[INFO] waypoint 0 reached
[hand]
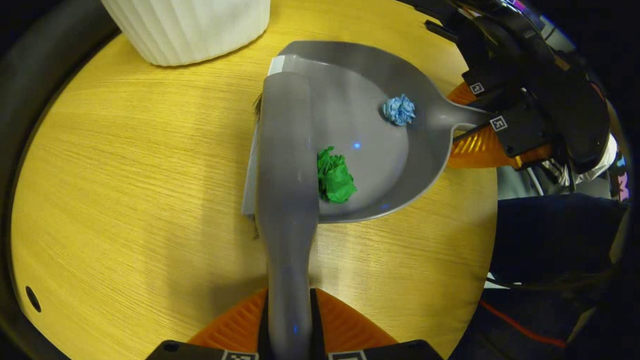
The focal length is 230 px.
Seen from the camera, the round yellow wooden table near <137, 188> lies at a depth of 15.6 cm.
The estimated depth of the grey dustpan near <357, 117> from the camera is 20.5 cm.
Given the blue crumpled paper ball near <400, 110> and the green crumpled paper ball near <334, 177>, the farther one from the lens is the blue crumpled paper ball.
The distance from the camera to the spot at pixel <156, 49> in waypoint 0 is 15.7 cm.
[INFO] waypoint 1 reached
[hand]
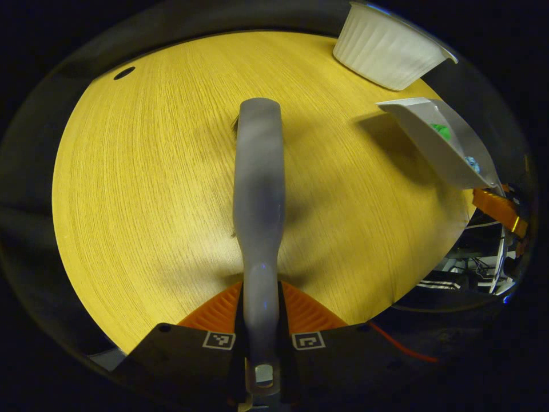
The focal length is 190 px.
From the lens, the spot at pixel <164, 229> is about 12.6 cm away.
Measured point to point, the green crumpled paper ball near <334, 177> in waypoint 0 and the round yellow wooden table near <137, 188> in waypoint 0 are 17.3 cm apart.
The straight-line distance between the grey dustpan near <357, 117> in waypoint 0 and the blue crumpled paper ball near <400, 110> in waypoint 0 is 4.2 cm.
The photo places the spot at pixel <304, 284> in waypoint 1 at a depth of 14.1 cm.
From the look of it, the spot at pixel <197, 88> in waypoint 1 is 15.3 cm from the camera.
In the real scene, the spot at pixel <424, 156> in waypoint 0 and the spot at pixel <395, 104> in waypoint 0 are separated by 6.3 cm, point to point.
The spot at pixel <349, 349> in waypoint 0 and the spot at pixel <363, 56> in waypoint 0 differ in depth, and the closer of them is the spot at pixel <349, 349> in waypoint 0.
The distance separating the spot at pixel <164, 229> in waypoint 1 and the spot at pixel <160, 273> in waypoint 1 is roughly 4.3 cm.
